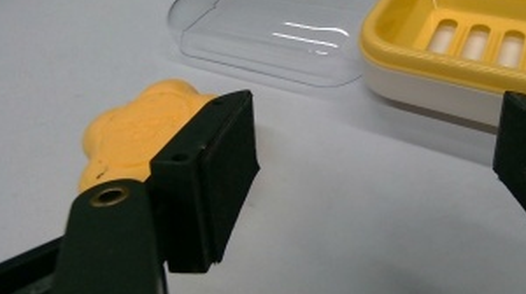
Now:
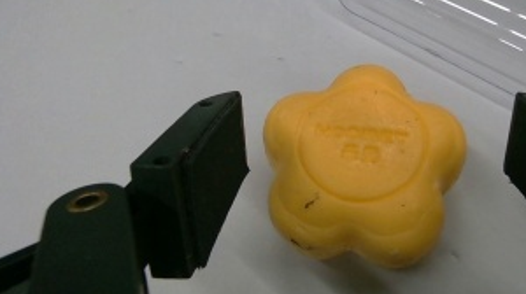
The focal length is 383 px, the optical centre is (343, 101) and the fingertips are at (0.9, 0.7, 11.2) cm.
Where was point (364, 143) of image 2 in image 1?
[147, 128]
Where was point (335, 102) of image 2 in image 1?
[132, 107]
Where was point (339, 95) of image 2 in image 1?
[136, 102]
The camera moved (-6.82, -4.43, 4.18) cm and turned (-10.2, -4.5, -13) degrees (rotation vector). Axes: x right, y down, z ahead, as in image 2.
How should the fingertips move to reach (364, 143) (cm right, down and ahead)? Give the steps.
Match in image 1: (147, 128)
Lens distortion: small
Corrected for the turn = (147, 128) rotated by (10.2, 4.5, 13) degrees = (188, 20)
Shift in x = 188 - 364 = -176 px
Pixels from centre = 188 - 343 = -155 px
Depth = (focal length × move right - pixels from centre × move ahead) / shift = (383 × (-6.82) - (-155) × 4.18) / (-176) = (-2612.06 - (-647.9)) / (-176) = -1964.16 / (-176) = 11.2 cm
Right of the camera = (x - centre x) × depth / focal length = (364 - 343) × 11.2 / 383 = 0.6 cm
Down from the camera = (y - centre y) × depth / focal length = (143 - 101) × 11.2 / 383 = 1.2 cm
Offset = (right, down, depth) - fingertips = (0.6, 1.2, 11.2) - (0.9, 0.7, 11.2) = (-0.3, 0.5, 0.0) cm
Between the fingers? yes
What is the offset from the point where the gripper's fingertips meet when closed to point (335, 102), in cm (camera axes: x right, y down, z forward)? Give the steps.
Match in image 1: (132, 107)
Lens distortion: small
Corrected for the turn = (132, 107) rotated by (10.2, 4.5, 13) degrees = (177, -4)
Shift in x = 177 - 335 = -158 px
Pixels from centre = 177 - 343 = -166 px
Depth = (focal length × move right - pixels from centre × move ahead) / shift = (383 × (-6.82) - (-166) × 4.18) / (-158) = (-2612.06 - (-693.88)) / (-158) = -1918.18 / (-158) = 12.1 cm
Right of the camera = (x - centre x) × depth / focal length = (335 - 343) × 12.1 / 383 = -0.3 cm
Down from the camera = (y - centre y) × depth / focal length = (102 - 101) × 12.1 / 383 = 0.0 cm
Offset = (right, down, depth) - fingertips = (-0.3, 0.0, 12.1) - (0.9, 0.7, 11.2) = (-1.2, -0.7, 0.9) cm
Between the fingers? maybe
